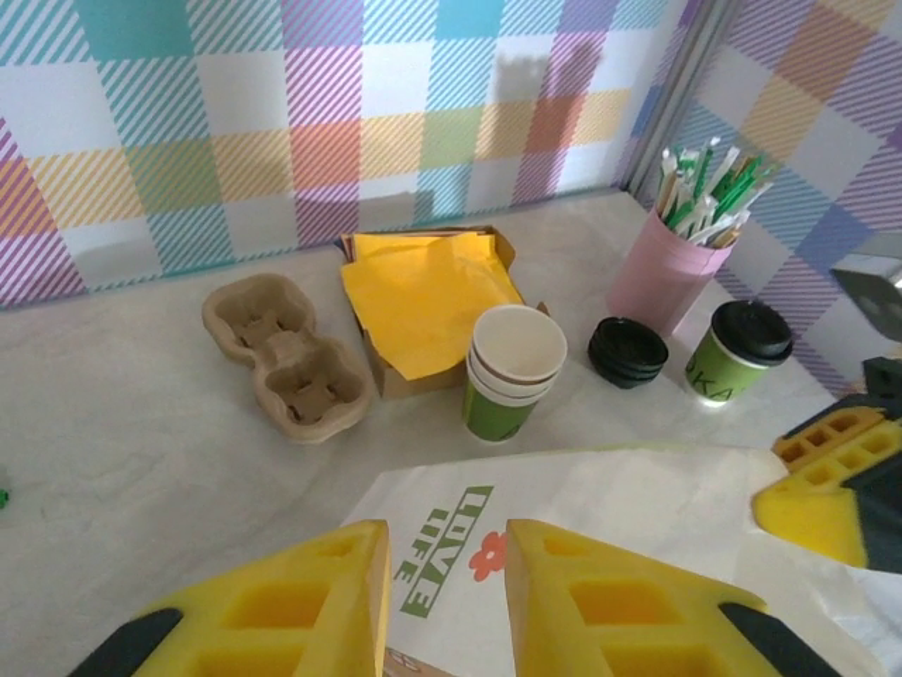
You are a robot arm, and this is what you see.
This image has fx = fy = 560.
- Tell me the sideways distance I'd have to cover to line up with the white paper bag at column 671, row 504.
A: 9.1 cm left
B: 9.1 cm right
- B
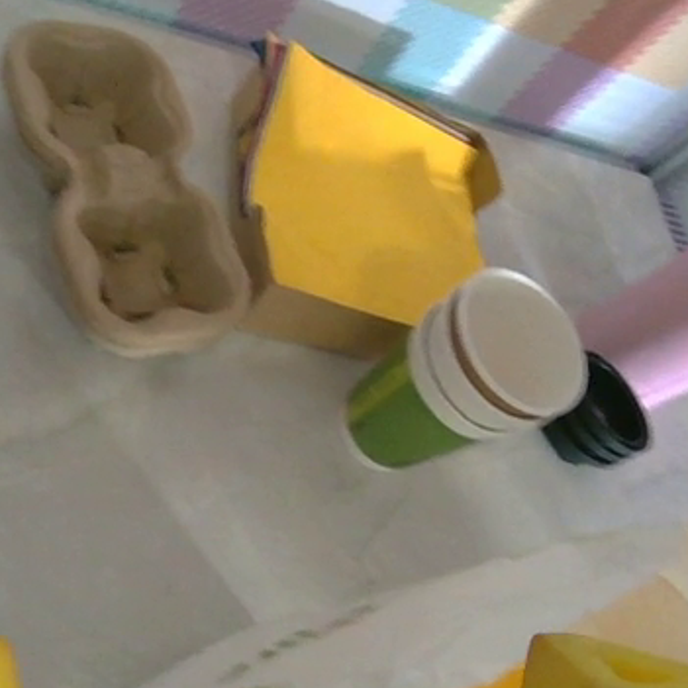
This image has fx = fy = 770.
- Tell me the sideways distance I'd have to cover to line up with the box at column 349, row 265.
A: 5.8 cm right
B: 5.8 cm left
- A
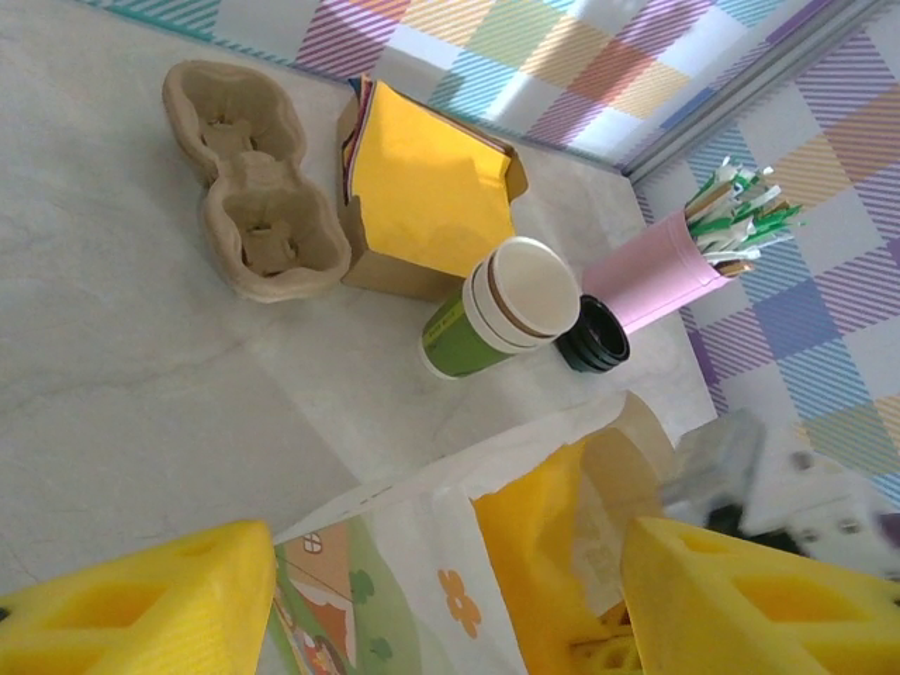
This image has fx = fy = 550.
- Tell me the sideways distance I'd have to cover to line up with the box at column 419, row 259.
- 2.0 cm left
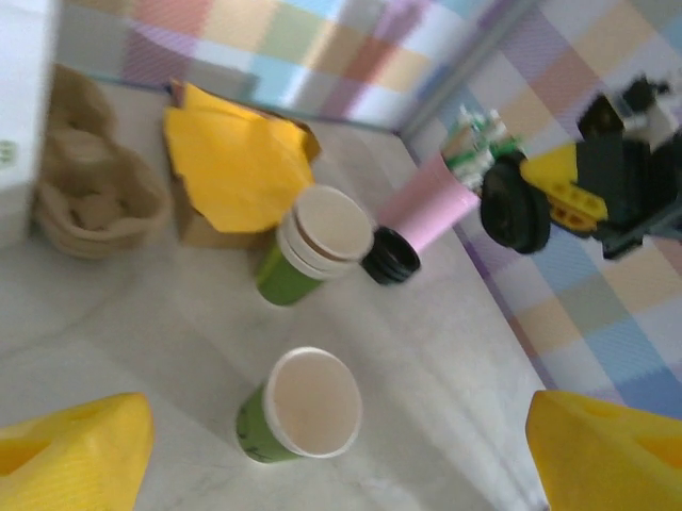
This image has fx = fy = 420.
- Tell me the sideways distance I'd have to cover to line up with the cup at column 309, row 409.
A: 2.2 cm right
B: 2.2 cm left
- B
